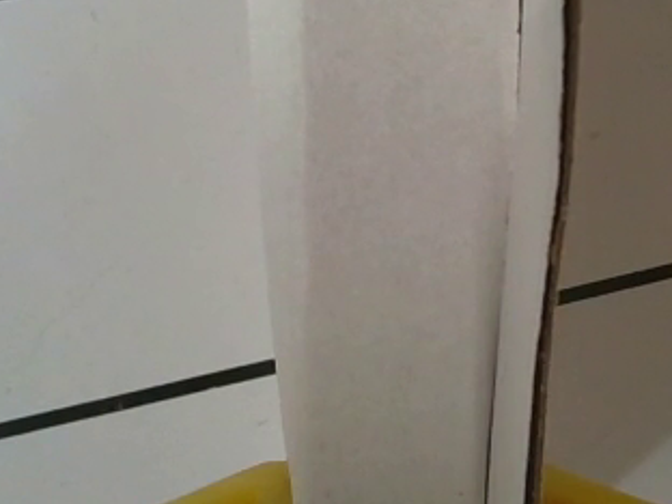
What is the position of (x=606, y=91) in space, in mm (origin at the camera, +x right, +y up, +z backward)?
(69, 41, -213)

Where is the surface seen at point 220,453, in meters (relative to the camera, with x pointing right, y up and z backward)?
(-0.028, -0.049, -0.214)

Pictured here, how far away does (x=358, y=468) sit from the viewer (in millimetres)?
77

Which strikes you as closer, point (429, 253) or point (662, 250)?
point (429, 253)

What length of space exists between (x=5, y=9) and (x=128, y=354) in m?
0.085

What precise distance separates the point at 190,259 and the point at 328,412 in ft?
0.443

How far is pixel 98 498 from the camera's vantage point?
0.696 feet

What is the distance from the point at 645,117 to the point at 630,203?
0.023 meters

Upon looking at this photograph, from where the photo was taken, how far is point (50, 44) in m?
0.196

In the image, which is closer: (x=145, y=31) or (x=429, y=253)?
(x=429, y=253)

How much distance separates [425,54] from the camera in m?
0.067

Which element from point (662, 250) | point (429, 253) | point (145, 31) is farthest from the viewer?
point (662, 250)

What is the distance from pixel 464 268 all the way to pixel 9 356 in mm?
161

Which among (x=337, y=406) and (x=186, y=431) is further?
(x=186, y=431)

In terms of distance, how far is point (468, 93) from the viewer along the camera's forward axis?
68 mm

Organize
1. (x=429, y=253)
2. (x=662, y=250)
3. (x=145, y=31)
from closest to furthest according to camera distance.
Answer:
(x=429, y=253), (x=145, y=31), (x=662, y=250)

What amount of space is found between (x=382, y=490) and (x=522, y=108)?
0.036m

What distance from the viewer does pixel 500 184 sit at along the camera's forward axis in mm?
69

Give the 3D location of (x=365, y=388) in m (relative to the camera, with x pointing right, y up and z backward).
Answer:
(0.003, -0.012, -0.076)

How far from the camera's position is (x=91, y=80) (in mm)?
198

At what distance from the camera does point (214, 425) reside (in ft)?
0.698

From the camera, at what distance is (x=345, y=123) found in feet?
0.229
